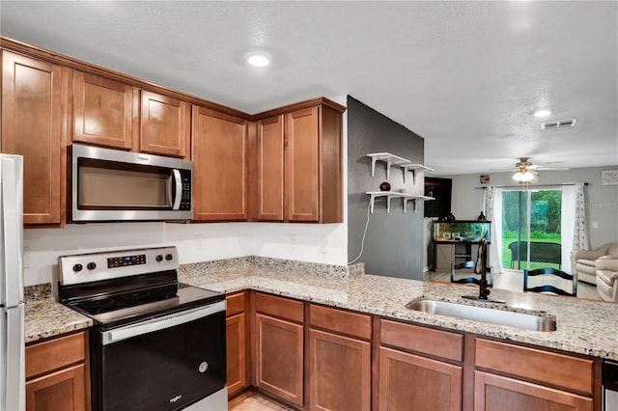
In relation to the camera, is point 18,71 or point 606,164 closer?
point 18,71

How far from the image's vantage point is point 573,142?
14.8 feet

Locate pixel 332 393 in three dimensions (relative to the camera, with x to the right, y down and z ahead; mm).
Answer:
(150, 1187, 2221)

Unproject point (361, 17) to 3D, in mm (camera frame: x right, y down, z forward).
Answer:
(253, -904, 1690)

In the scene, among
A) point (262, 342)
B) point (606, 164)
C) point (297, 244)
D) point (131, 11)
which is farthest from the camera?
point (606, 164)

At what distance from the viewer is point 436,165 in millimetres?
6809

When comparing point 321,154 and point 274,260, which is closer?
point 321,154

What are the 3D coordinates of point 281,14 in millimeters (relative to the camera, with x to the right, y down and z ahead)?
(-130, -903, 1663)

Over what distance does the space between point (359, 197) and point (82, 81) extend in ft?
6.89

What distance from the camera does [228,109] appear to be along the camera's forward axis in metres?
2.88

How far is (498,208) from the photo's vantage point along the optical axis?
8125mm

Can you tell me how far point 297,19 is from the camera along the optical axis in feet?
5.59

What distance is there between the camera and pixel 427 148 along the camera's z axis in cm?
495

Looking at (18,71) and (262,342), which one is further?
(262,342)

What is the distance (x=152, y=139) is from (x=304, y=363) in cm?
182

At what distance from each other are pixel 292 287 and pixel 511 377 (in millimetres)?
1424

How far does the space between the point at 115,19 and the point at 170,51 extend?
0.37m

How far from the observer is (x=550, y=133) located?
4.04 metres

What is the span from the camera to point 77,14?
5.48 feet

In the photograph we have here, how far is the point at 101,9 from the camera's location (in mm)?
1619

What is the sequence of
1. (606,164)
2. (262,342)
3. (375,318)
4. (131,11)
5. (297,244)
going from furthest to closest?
1. (606,164)
2. (297,244)
3. (262,342)
4. (375,318)
5. (131,11)

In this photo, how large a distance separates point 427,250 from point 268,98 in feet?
21.0

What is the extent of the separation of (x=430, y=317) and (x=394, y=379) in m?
0.44
